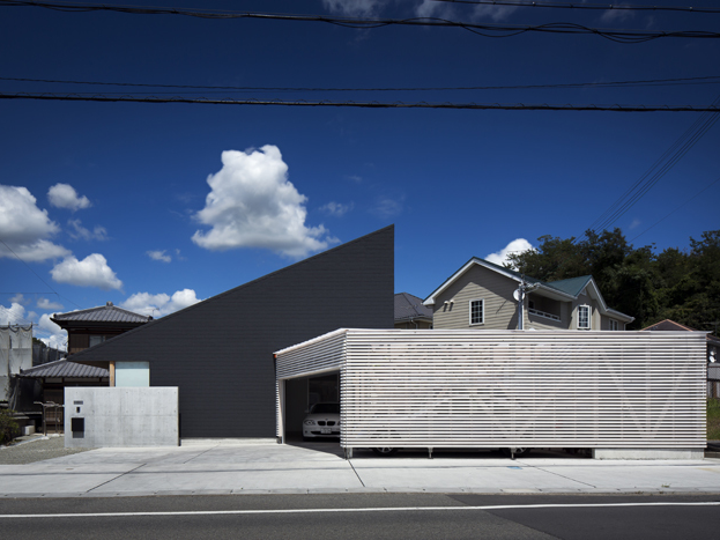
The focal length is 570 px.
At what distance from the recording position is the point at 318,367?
16141 millimetres

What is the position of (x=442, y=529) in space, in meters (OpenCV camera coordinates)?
(1.04, 3.29, 7.17)

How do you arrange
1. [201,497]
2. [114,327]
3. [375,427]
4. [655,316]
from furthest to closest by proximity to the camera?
[655,316] > [114,327] > [375,427] > [201,497]

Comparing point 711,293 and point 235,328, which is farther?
point 711,293

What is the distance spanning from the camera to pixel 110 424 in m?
19.0

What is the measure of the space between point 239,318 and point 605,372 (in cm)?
1216

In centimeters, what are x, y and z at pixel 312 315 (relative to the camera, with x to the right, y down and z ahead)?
(-170, 163, 2039)

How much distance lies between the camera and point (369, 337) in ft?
47.2

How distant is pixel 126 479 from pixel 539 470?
28.7 feet

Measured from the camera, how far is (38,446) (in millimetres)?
19164

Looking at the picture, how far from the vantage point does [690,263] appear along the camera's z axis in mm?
57891

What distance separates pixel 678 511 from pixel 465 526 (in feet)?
11.4

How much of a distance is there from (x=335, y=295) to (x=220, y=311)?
415cm

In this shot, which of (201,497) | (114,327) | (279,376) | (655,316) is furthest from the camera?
(655,316)

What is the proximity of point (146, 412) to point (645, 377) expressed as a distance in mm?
15355

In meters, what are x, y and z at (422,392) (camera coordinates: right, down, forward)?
(1.58, 3.11, 14.29)

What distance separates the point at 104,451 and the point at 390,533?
1388cm

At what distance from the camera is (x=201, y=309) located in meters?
20.3

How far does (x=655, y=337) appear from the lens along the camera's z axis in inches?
571

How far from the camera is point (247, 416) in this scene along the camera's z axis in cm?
1981

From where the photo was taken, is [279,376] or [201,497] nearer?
[201,497]

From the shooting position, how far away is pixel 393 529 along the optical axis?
23.5 feet
